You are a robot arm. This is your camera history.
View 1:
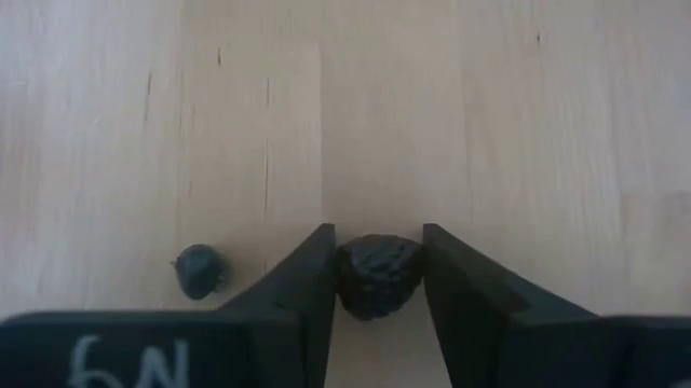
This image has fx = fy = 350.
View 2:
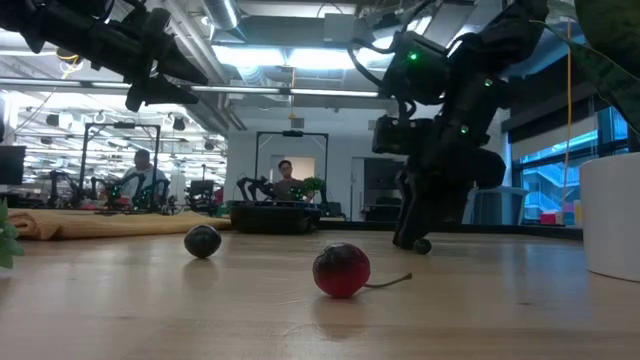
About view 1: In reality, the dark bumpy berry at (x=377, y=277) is 2.2 cm wide.
